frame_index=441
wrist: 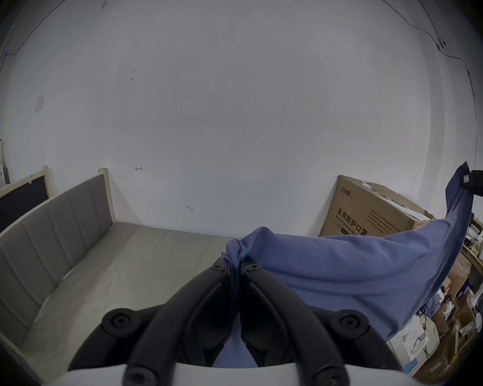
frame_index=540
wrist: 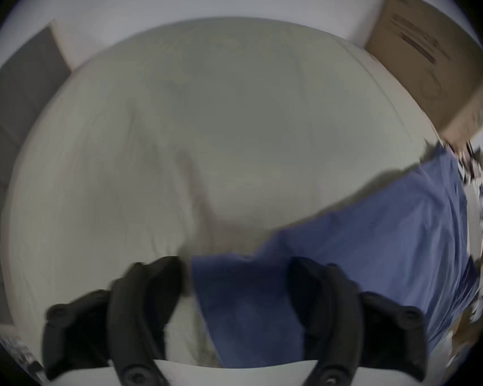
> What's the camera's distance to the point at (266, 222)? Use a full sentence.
From where the picture was taken, the point at (266, 222) is about 11 centimetres away.
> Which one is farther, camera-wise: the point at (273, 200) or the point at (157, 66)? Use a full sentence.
From the camera's viewpoint, the farther of the point at (273, 200) and the point at (157, 66) is the point at (157, 66).
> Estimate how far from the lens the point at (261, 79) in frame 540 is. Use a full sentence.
From the lens, the point at (261, 79) in frame 540 is about 16 centimetres away.
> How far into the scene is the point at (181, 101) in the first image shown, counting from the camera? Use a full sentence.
The point at (181, 101) in the first image shown is at a depth of 71 centimetres.
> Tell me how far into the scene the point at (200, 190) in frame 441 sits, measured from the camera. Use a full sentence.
The distance between the camera and the point at (200, 190) in frame 441 comes out to 90 centimetres.
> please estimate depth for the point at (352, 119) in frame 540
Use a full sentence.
The distance between the camera and the point at (352, 119) in frame 540 comes out to 15 centimetres.
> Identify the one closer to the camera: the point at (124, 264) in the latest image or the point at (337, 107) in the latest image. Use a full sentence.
Between the point at (124, 264) in the latest image and the point at (337, 107) in the latest image, the one more in the foreground is the point at (124, 264) in the latest image.
